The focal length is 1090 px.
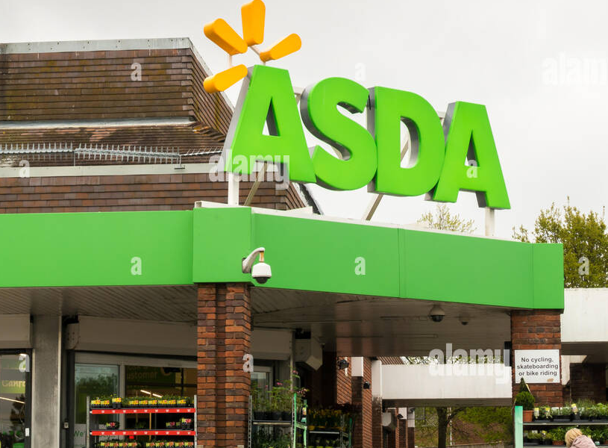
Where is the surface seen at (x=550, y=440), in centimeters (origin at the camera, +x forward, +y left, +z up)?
(1566, -347, -304)

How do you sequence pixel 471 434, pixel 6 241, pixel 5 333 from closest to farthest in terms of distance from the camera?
pixel 6 241
pixel 5 333
pixel 471 434

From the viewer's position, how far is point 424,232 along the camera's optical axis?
16664 millimetres

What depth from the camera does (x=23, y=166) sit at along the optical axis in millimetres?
19444

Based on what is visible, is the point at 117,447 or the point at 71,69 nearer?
the point at 117,447

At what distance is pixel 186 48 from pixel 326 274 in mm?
7572

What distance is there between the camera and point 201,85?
882 inches

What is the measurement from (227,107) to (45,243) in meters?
10.1

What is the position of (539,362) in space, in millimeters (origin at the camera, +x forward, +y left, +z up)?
(17357, -3678, -2161)

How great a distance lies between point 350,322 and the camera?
66.2 ft

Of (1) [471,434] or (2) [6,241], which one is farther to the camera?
(1) [471,434]

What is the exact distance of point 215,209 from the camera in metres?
15.2

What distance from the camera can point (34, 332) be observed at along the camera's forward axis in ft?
61.1

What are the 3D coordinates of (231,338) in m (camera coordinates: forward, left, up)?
(14.92, 0.99, -1.56)

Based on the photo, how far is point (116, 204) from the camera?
18.7 meters

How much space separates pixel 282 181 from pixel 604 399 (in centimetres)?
1197

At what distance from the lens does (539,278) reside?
57.9 feet

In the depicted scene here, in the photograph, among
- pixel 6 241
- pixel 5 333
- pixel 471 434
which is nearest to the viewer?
pixel 6 241

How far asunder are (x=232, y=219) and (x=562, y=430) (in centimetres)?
551

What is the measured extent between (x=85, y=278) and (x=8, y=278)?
43.6 inches

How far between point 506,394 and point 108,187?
56.0 feet

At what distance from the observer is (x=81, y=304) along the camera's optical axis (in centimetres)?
1745
